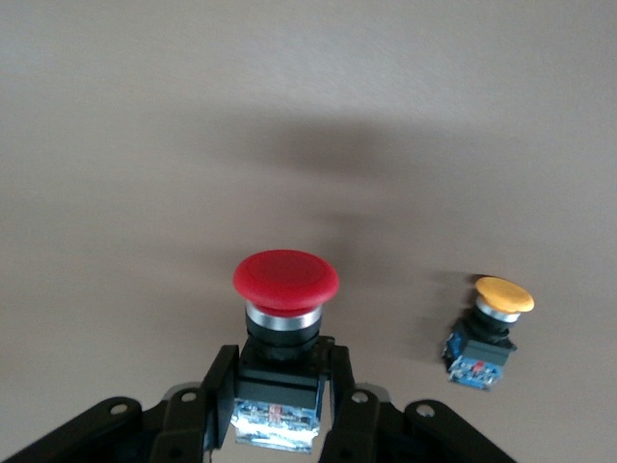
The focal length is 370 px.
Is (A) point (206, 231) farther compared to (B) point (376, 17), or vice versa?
(A) point (206, 231)

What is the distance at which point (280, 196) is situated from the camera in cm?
27.1

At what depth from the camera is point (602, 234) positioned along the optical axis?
0.851ft

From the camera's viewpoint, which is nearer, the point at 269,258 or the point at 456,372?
the point at 269,258

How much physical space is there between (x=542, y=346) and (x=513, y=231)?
0.335 ft

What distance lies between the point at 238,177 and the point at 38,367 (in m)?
0.270

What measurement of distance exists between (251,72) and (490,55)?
152 millimetres

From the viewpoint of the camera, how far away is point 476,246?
27.0 centimetres

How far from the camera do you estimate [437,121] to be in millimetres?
245

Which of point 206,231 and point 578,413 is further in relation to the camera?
point 578,413

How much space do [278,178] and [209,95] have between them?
0.240 ft

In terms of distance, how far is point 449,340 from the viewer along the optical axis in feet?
0.953

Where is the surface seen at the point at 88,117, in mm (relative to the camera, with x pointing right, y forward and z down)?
(-160, 265, -83)

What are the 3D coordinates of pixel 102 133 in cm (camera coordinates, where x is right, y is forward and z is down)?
(-15.1, 26.8, -7.2)

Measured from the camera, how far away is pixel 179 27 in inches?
9.50

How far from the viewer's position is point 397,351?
0.995 feet

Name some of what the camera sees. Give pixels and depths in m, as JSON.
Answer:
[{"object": "button", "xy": [285, 294], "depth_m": 0.127}]

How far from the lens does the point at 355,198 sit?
0.267 meters
